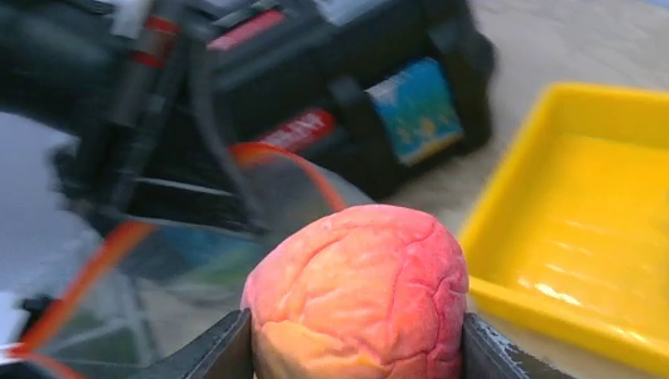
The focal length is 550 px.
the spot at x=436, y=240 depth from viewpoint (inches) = 5
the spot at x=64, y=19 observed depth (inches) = 9
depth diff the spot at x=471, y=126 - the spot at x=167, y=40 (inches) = 13
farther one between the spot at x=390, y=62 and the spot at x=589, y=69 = spot at x=589, y=69
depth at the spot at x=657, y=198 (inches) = 18
